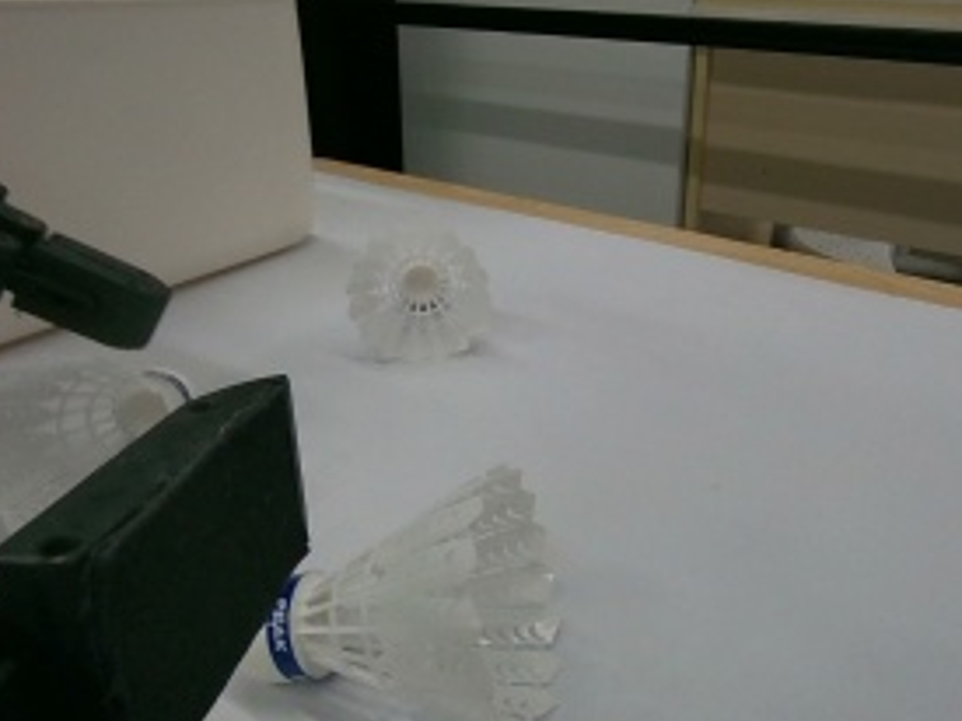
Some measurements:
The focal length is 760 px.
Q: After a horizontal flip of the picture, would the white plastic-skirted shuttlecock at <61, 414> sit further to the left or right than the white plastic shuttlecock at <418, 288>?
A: right
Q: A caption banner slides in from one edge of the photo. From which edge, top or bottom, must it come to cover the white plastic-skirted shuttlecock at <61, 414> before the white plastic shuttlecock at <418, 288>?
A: bottom
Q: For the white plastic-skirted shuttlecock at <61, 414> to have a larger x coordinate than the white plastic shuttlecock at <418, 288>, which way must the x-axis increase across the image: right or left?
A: left
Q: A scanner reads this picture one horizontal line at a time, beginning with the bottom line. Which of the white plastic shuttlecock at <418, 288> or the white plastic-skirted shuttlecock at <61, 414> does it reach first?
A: the white plastic-skirted shuttlecock
